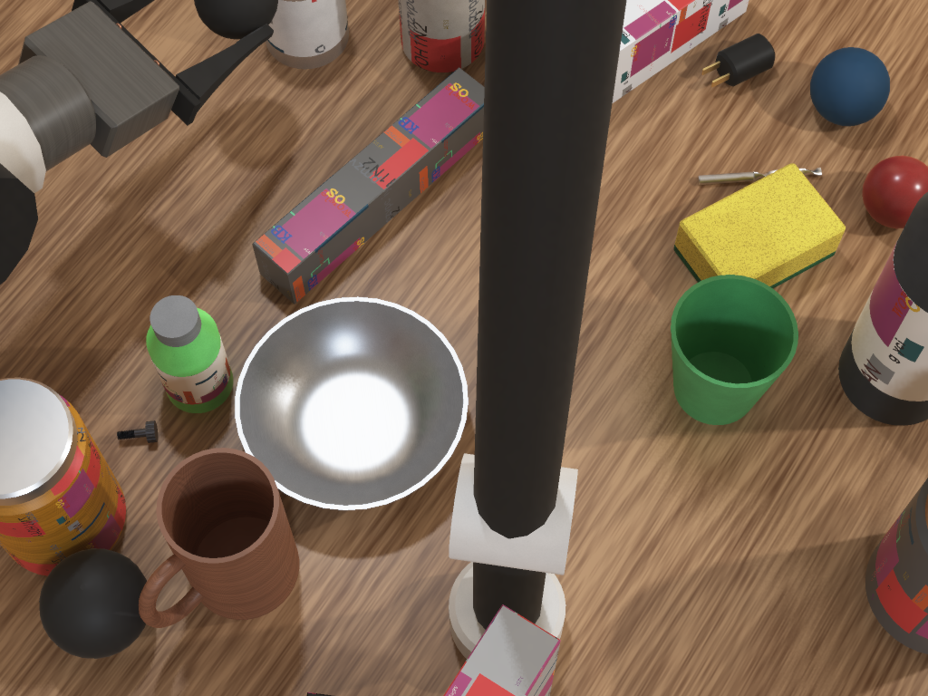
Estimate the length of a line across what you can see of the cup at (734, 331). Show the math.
Real size ≈ 9.9 cm
Edge pixels: (734, 275), (734, 420)
Apparent size = 420 - 275 = 145 px
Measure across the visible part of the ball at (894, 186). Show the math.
Real size ≈ 4.9 cm
Edge pixels: (873, 218), (914, 158)
Apparent size = sqrt((914 - 873)^2 + (218 - 158)^2) = 73 px
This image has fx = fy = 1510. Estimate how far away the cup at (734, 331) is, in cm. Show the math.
Depth = focal length * real size / apparent size = 1510 * 9.9 / 145 = 103.1 cm
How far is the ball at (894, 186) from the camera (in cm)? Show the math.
Depth = focal length * real size / apparent size = 1510 * 4.9 / 73 = 101.4 cm
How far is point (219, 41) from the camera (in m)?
1.16
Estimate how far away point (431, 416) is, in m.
1.00
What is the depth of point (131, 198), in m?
1.09
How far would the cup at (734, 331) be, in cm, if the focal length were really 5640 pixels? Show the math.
Depth = focal length * real size / apparent size = 5640 * 9.9 / 145 = 385.1 cm
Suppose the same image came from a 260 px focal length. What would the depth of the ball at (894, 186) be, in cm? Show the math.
Depth = focal length * real size / apparent size = 260 * 4.9 / 73 = 17.5 cm
